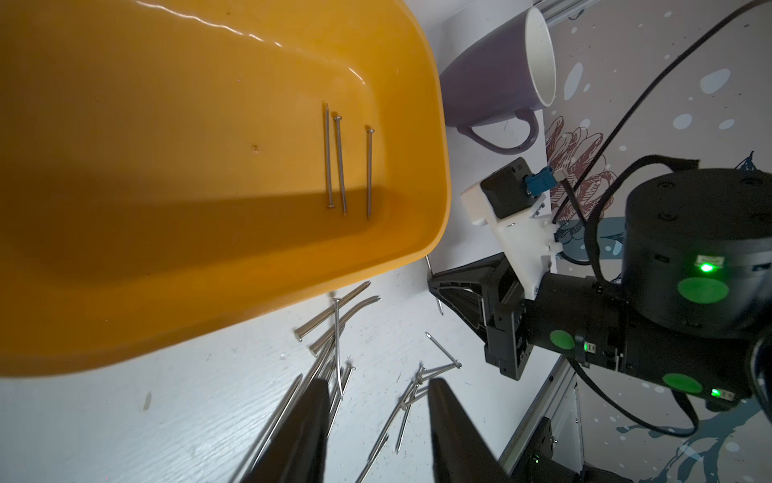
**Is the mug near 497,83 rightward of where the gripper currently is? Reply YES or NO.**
YES

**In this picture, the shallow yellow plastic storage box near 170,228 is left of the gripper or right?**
left

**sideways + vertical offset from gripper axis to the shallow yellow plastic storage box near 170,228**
left 113 mm and up 26 mm

